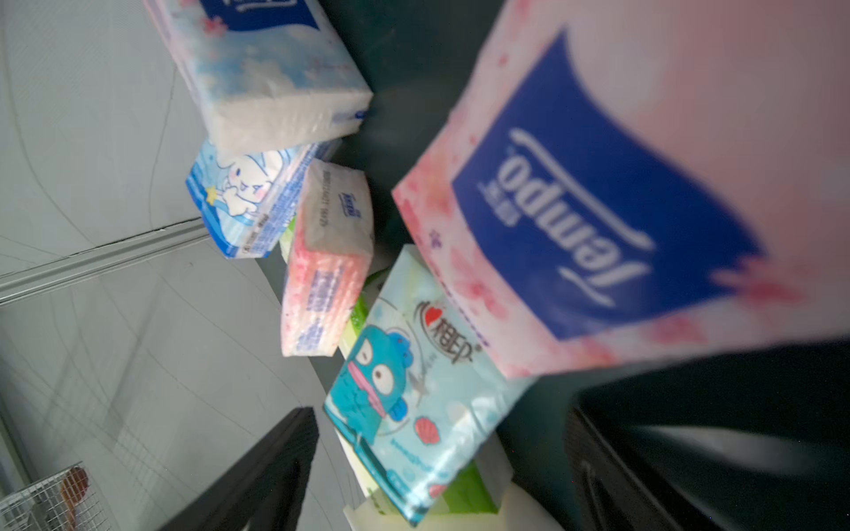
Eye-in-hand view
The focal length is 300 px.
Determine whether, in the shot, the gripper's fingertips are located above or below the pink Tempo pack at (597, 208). below
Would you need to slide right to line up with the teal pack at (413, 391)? no
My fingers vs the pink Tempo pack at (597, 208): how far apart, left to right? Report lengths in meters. right by 0.016 meters
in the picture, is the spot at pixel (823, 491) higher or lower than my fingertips lower
